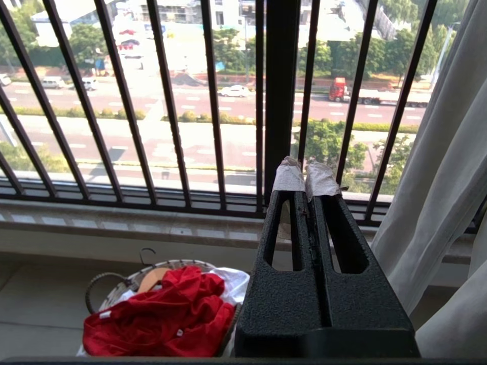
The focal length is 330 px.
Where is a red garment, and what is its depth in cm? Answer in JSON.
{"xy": [185, 307], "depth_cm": 71.2}
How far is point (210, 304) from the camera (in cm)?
71.9
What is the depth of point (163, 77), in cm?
95.4
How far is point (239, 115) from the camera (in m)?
1.016
